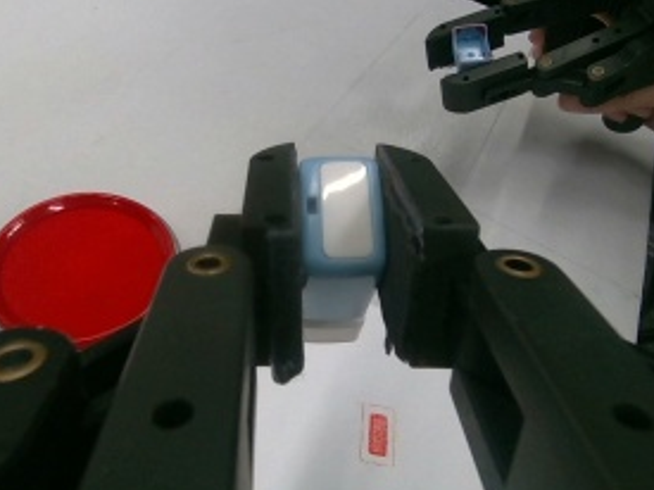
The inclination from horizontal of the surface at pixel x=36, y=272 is 1 degree.
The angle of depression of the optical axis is 51 degrees.
